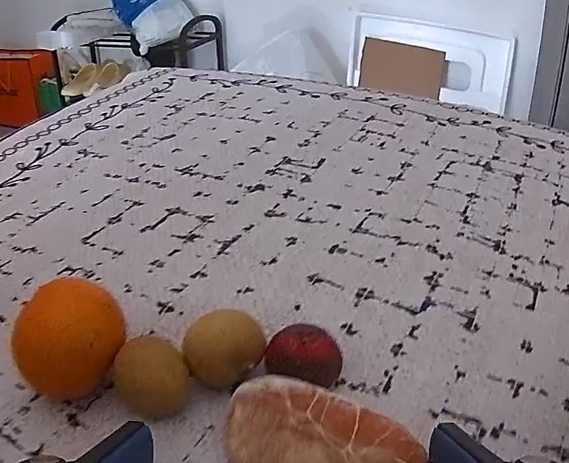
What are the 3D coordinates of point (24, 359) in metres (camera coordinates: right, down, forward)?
(-0.087, 0.041, 0.174)

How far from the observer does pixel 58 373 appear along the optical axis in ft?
0.56

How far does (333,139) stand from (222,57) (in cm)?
165.5

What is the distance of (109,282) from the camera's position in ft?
0.77

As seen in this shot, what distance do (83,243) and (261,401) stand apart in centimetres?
14.0

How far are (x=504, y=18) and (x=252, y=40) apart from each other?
0.81 meters

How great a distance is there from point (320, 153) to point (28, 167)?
0.19 metres

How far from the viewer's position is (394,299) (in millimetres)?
223

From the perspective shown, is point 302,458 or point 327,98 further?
point 327,98

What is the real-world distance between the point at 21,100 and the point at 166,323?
2384 mm

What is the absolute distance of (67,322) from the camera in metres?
0.17

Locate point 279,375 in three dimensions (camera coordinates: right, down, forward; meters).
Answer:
(-0.002, 0.047, 0.185)

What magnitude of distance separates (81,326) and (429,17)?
157.6cm

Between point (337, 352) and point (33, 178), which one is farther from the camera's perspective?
point (33, 178)

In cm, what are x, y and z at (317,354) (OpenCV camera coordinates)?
(1.1, 4.0, 18.5)

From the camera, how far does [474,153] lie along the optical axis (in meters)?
0.34

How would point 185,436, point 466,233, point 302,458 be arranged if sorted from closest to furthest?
1. point 302,458
2. point 185,436
3. point 466,233

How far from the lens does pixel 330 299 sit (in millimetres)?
224

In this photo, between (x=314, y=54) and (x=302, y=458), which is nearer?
(x=302, y=458)

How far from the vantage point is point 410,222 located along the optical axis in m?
0.27

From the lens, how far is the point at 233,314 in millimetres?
191

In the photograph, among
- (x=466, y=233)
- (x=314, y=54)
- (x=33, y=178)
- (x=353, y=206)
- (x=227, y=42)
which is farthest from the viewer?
(x=227, y=42)

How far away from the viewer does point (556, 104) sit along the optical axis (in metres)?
1.46
